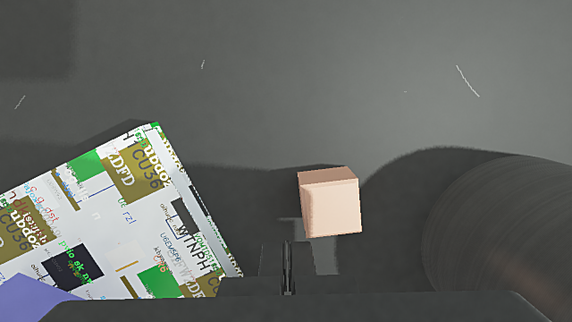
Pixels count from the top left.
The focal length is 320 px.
Is it the surface at [299, 224] or the block @ [330, 201] that's farther from the camera? Reply in plain English.
It would be the surface at [299, 224].
I'm trying to tell which is farther from the camera, the surface at [296, 94] or the surface at [422, 284]. Reply in plain English.
I'd go with the surface at [422, 284].
Q: distance between the block @ [330, 201] and the surface at [296, 94] (cm)? Reply in plain English.
It comes to 5.2 centimeters.
From the camera, how far is the surface at [416, 201] (cm)? Reply in plain English.
I'd estimate 16.3 centimeters.
